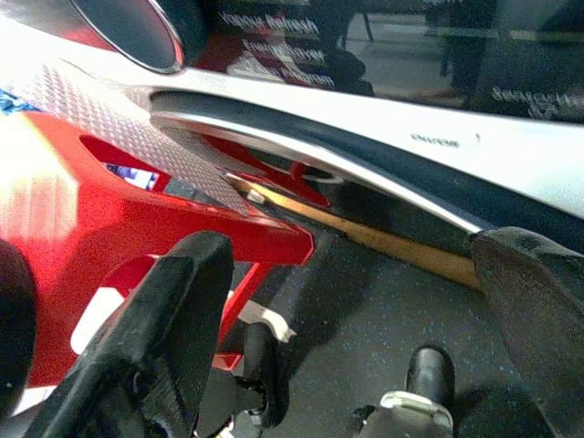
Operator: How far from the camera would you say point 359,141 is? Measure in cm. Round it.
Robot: It's 17 cm away.
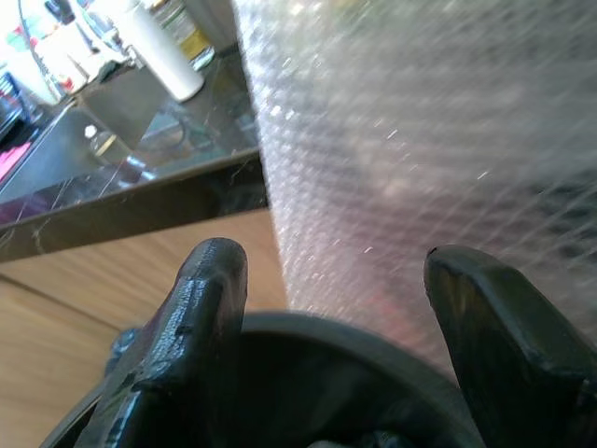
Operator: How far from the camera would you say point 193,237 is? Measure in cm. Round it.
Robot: It's 57 cm away.
